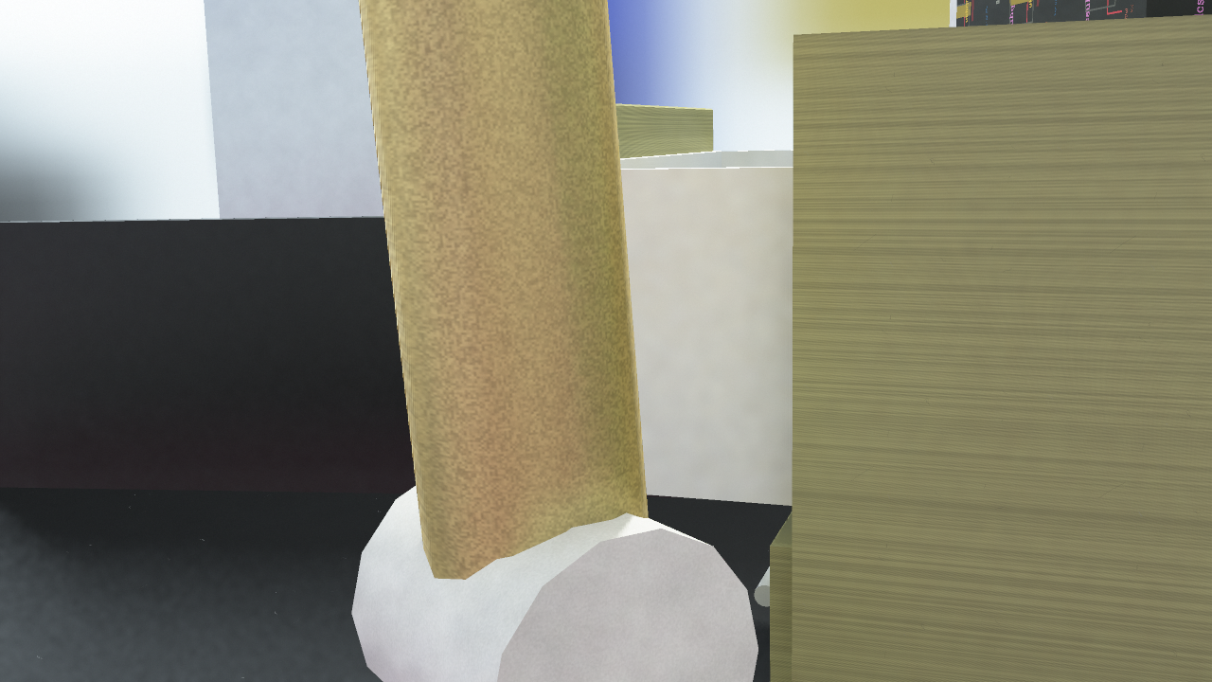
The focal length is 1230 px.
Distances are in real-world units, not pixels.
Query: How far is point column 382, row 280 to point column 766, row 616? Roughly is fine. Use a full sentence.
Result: Measured point to point, point column 382, row 280 and point column 766, row 616 are 58 cm apart.
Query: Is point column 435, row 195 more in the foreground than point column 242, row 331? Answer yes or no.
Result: yes
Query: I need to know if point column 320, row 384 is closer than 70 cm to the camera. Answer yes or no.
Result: no
